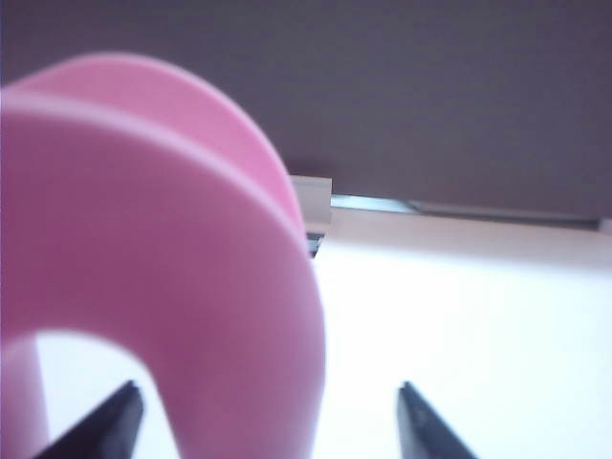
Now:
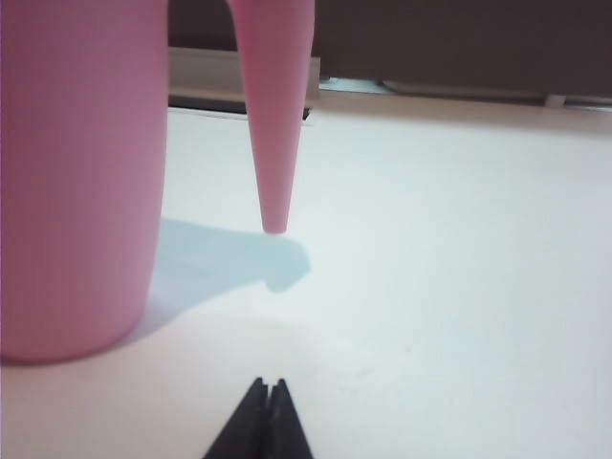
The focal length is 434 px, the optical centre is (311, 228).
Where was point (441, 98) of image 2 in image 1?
[471, 218]
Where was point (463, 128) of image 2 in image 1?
[507, 269]
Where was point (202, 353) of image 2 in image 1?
out of view
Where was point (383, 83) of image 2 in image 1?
[405, 201]
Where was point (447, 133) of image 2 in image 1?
[488, 278]
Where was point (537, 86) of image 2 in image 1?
[588, 210]
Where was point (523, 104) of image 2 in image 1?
[571, 228]
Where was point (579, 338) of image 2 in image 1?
out of view
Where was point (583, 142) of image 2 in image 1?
out of view
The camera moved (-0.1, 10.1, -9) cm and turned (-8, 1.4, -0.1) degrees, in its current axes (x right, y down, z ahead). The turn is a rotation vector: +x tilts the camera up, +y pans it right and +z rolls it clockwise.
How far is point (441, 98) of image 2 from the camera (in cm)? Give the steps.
In image 1: (471, 218)
Lens distortion: small
Corrected for the turn = (471, 218) rotated by (8, -1.4, 0.1) degrees = (461, 157)
Disparity in y = 157 - 98 = 59 px
Pixels from centre = 157 - 228 = -71 px
Depth = (focal length · move down - pixels from centre · move ahead) / disparity = (434 · 10.1 - (-71) · (-9)) / 59 = (4383.4 - 639) / 59 = 3744.4 / 59 = 63.5 cm
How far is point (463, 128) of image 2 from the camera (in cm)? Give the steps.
In image 1: (507, 269)
Lens distortion: small
Corrected for the turn = (507, 269) rotated by (8, -1.4, 0.1) degrees = (494, 208)
Disparity in y = 208 - 128 = 80 px
Pixels from centre = 208 - 228 = -20 px
Depth = (focal length · move down - pixels from centre · move ahead) / disparity = (434 · 10.1 - (-20) · (-9)) / 80 = (4383.4 - 180) / 80 = 4203.4 / 80 = 52.5 cm
